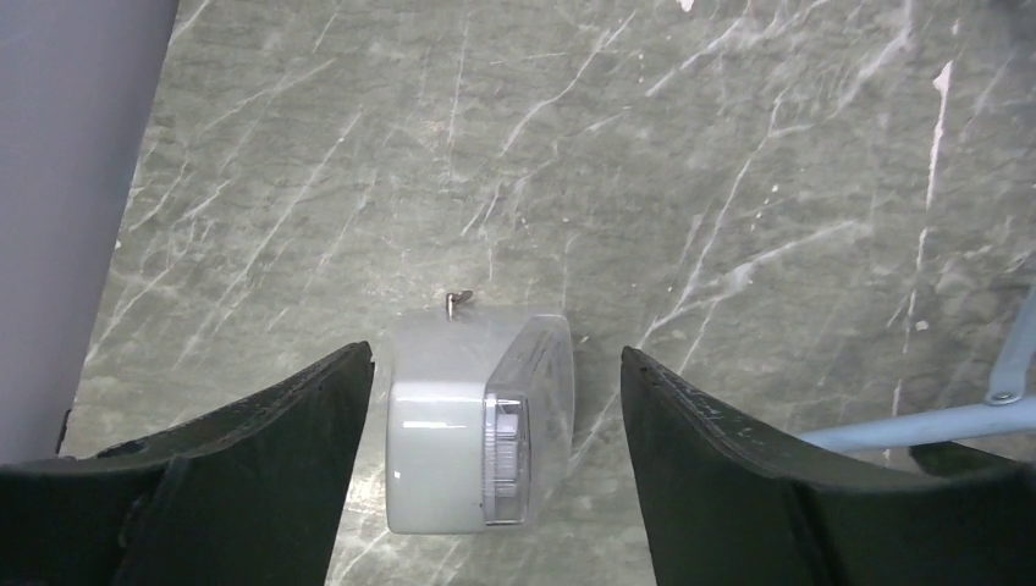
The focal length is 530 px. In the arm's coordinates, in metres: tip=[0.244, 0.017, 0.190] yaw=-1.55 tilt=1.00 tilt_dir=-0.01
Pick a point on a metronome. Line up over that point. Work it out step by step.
Metronome: at (470, 427)
Where the gripper would land: (495, 358)
Error right in the image ≈ -0.005 m
Error up in the image ≈ -0.017 m
Image right, in the arm's axes = (cos(yaw), sin(yaw)) = (cos(-1.55), sin(-1.55)) = (0.021, -1.000)
Image up, in the arm's axes = (-sin(yaw), cos(yaw)) = (1.000, 0.021)
Move = error right × image right + error up × image up = -0.005 × (0.021, -1.000) + (-0.017) × (1.000, 0.021) = (-0.017, 0.005) m
New position = tip + move = (0.244, 0.017) + (-0.017, 0.005) = (0.227, 0.022) m
Length of the move = √((-0.017)² + 0.005²) = 0.018 m
Lined up before moving (within 0.02 m)? 0.018 < 0.02, so yes
